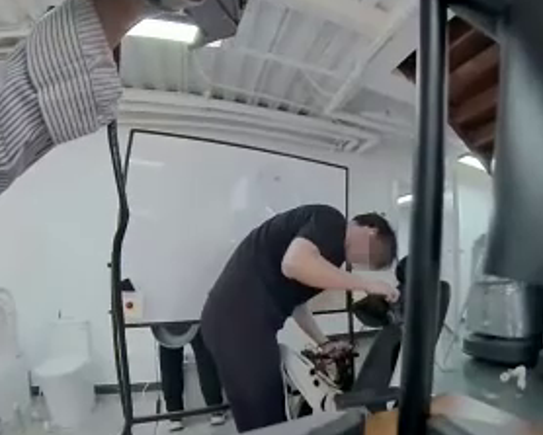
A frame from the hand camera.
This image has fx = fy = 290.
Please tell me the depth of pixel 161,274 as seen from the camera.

The range from the camera to pixel 161,274 is 4.7 feet.

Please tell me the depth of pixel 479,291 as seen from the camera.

The range from the camera to pixel 479,291 is 6.1 feet.

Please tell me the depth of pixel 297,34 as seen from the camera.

The range from the camera to pixel 297,34 is 7.5 feet.

